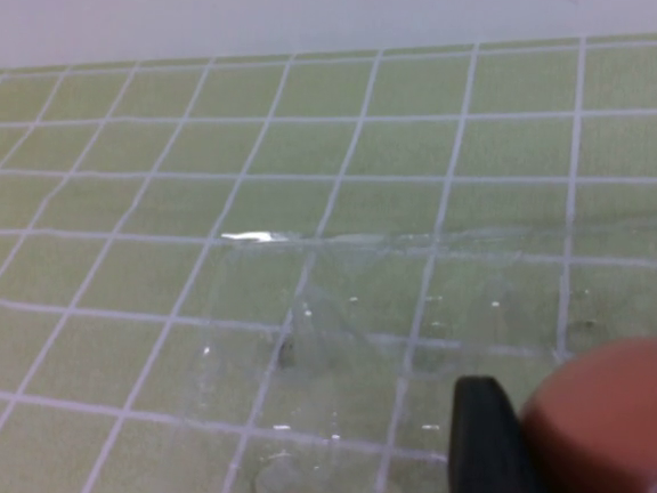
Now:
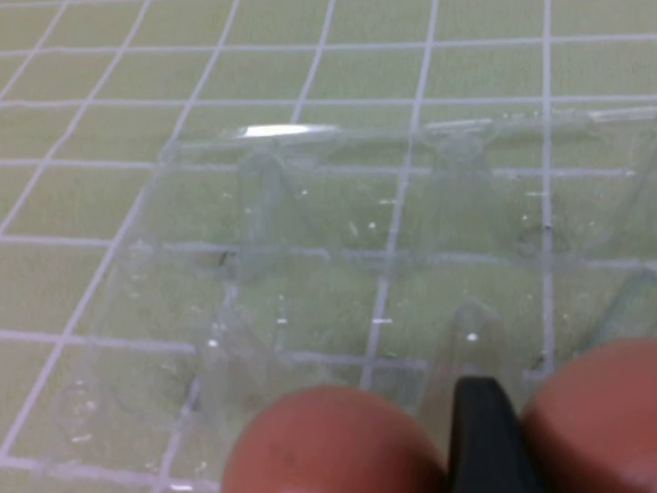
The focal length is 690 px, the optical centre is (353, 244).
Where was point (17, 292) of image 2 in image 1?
[87, 365]
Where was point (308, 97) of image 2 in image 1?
[347, 173]
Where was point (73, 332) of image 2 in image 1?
[133, 407]
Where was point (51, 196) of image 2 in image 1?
[118, 270]
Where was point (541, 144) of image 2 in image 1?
[564, 228]
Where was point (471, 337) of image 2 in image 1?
hidden
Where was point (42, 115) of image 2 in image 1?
[111, 188]
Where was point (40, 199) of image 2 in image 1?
[108, 272]
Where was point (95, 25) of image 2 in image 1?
[159, 95]
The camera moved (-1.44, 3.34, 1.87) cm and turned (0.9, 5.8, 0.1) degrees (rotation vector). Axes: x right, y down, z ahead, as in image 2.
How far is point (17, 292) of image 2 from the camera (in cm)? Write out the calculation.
Same point in image 1: (87, 365)
Lens distortion: small
With the camera's turn undone = (87, 365) rotated by (-0.9, -5.8, -0.1) degrees = (3, 383)
Parallax in y = 383 - 292 = 91 px
Pixels from centre = 383 - 244 = 139 px
Depth = (focal length × move down - pixels from centre × move ahead) / parallax = (690 × 3.34 - 139 × 1.87) / 91 = (2304.6 - 259.93) / 91 = 2044.67 / 91 = 22.5 cm
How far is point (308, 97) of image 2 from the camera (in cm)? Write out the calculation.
Same point in image 1: (347, 173)
Lens distortion: small
With the camera's turn undone = (347, 173) rotated by (-0.9, -5.8, -0.1) degrees = (277, 184)
Parallax in y = 184 - 97 = 87 px
Pixels from centre = 184 - 244 = -60 px
Depth = (focal length × move down - pixels from centre × move ahead) / parallax = (690 × 3.34 - (-60) × 1.87) / 87 = (2304.6 - (-112.2)) / 87 = 2416.8 / 87 = 27.8 cm
